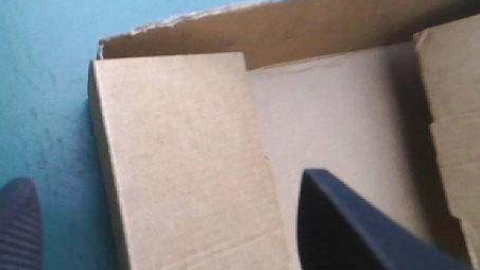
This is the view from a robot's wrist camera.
Prompt: Verify: TCP axis passes within 5 cm of the box at column 290, row 62.
[1] No [2] Yes
Response: 1

Prompt: Along the approach direction, how far is the box at column 290, row 62 past the fingertips?
[1] 25.0 cm [2] 118.7 cm [3] 54.5 cm [4] 258.4 cm
Response: 1

